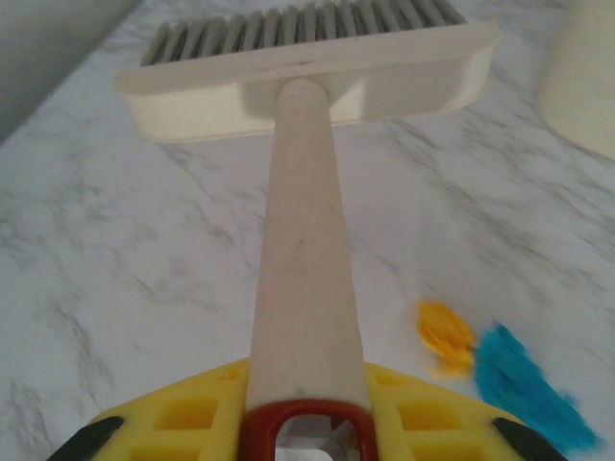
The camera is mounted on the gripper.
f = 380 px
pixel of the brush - (307, 67)
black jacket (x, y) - Not in view.
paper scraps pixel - (479, 355)
